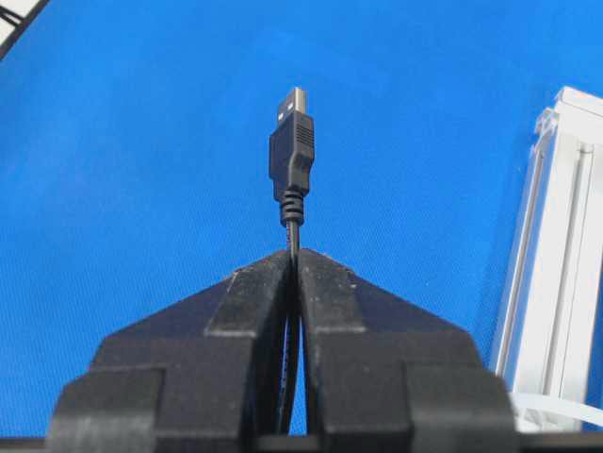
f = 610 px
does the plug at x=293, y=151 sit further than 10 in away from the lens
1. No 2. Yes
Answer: 1.
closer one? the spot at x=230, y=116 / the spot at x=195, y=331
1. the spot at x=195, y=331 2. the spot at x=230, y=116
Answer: 1.
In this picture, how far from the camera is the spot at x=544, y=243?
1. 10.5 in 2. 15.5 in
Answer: 1.
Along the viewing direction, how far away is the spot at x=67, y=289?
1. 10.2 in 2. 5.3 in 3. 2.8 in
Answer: 1.
